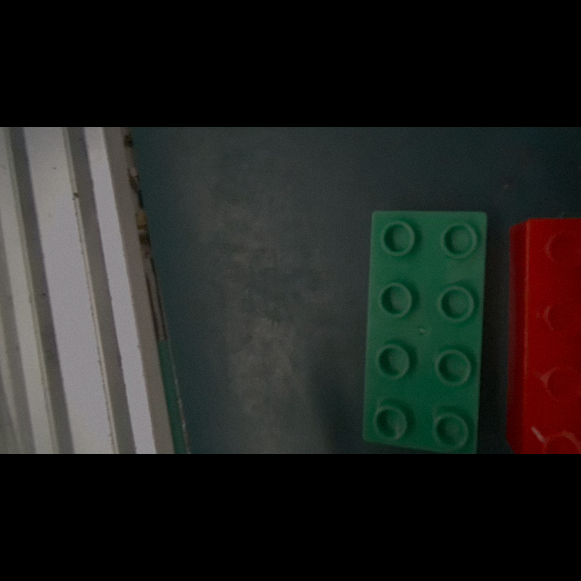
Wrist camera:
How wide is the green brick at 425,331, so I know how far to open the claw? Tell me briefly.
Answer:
In reality, the green brick at 425,331 is 3.2 cm wide.
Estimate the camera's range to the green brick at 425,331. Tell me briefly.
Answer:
The green brick at 425,331 has a depth from the camera of 11.0 cm.
